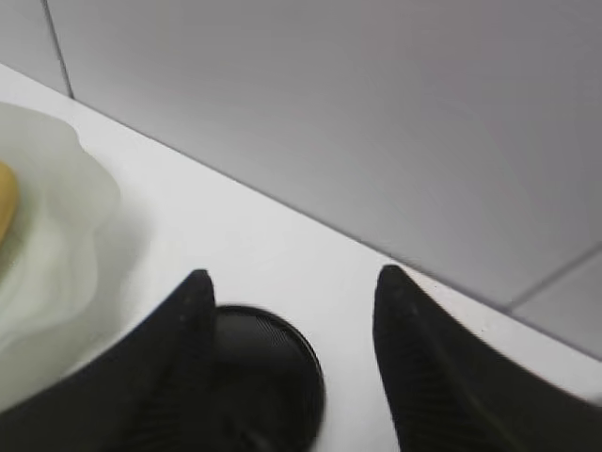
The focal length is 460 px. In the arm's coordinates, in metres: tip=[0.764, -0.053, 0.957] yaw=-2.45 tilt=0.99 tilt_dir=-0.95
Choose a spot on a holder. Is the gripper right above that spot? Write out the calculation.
Holder: at (274, 378)
Spot straight below the gripper: (260, 410)
Offset right in the image ≈ 0.007 m
Offset up in the image ≈ 0.018 m
Image right, in the arm's axes = (cos(yaw), sin(yaw)) = (cos(-2.45), sin(-2.45)) = (-0.770, -0.638)
Image up, in the arm's axes = (-sin(yaw), cos(yaw)) = (0.638, -0.770)
Move = offset right × image right + offset up × image up = 0.007 × (-0.770, -0.638) + 0.018 × (0.638, -0.770) = (0.006, -0.018) m
Target = tip + move = (0.764, -0.053) + (0.006, -0.018) = (0.770, -0.071) m
Distance to move = √(0.006² + (-0.018)²) = 0.019 m
Lined up (within 0.02 m)? 0.019 < 0.02, so yes
